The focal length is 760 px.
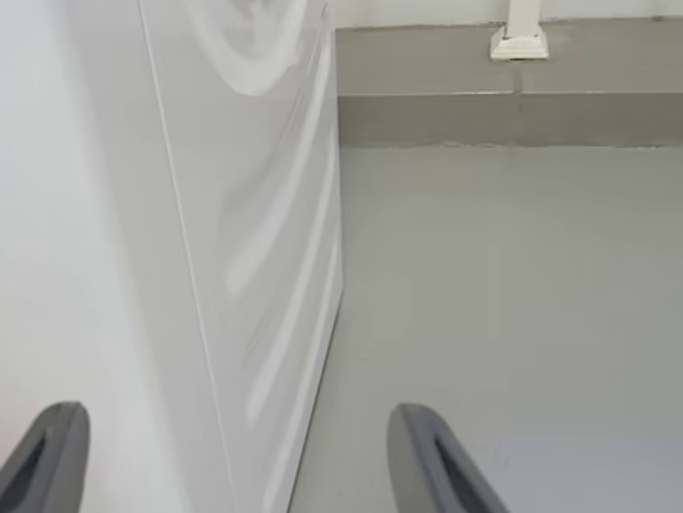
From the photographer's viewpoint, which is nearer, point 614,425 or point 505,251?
point 614,425

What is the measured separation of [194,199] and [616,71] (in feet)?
2.986

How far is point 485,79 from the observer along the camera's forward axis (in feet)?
3.643

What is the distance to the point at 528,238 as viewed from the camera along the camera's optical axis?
914 mm

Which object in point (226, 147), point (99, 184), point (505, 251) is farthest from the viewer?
point (505, 251)

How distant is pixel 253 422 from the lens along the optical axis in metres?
0.443

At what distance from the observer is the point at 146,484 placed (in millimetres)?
325

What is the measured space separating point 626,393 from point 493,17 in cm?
71.7

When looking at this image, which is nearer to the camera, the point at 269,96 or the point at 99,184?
the point at 99,184

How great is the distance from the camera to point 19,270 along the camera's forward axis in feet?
0.866

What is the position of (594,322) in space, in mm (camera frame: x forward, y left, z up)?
(781, -242, -68)

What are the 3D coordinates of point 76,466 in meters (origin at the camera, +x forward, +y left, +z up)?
(0.092, 0.034, -0.027)

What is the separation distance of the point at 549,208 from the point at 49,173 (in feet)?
2.624

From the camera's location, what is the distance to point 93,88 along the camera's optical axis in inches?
9.02

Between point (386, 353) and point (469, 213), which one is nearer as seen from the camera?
point (386, 353)

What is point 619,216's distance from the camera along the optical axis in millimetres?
944

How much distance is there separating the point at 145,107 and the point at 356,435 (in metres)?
0.449

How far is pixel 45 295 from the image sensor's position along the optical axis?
26.8 cm

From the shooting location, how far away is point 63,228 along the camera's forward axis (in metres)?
0.250

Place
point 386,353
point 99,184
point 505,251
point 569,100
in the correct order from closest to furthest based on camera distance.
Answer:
1. point 99,184
2. point 386,353
3. point 505,251
4. point 569,100

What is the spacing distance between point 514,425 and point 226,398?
1.170 feet

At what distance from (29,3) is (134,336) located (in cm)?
12.0

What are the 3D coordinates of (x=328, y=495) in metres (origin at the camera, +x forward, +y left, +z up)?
(0.601, 0.010, -0.194)
